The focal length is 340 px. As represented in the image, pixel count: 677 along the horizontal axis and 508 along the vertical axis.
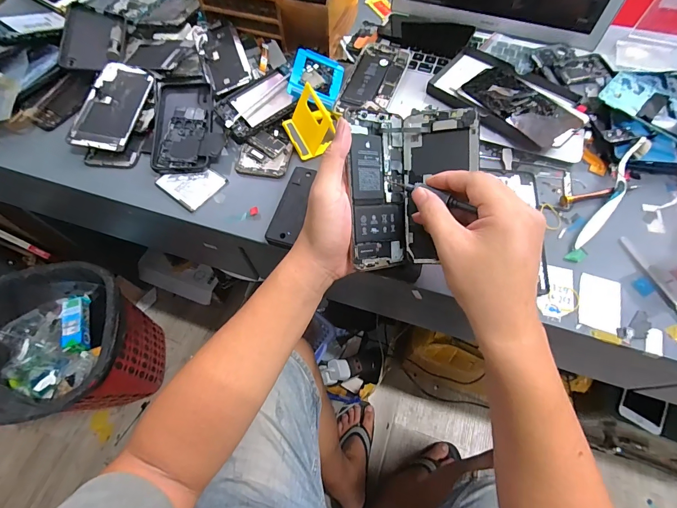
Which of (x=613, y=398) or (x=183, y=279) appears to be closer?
(x=613, y=398)

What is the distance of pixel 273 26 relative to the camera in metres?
0.54

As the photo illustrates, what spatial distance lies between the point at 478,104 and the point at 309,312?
1.177 ft

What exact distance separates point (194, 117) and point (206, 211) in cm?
14.2

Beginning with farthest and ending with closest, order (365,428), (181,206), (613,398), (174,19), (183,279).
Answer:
1. (183,279)
2. (365,428)
3. (613,398)
4. (174,19)
5. (181,206)

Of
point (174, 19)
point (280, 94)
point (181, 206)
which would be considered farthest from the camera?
point (174, 19)

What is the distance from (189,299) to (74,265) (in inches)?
14.18

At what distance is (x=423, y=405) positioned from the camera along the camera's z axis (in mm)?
991

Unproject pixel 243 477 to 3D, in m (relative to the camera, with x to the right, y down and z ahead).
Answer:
(-0.136, 0.319, 0.490)

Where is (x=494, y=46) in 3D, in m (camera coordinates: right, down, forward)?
(0.241, -0.321, 0.530)

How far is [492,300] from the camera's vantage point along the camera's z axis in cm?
25.8

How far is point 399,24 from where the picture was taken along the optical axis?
0.59 m

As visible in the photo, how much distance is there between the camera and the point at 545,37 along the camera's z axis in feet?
1.75

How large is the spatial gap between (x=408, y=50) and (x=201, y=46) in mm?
315

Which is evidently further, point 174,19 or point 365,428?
point 365,428

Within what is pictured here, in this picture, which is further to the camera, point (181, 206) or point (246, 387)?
point (181, 206)

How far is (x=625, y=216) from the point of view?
0.41 m

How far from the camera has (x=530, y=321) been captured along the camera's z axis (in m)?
0.26

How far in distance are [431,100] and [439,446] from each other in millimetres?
855

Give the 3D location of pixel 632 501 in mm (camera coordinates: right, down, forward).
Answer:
(741, 623, 864)

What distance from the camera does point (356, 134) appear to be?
12.98 inches

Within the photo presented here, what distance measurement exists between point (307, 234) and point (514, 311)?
0.605 ft

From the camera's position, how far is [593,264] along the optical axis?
0.38 meters
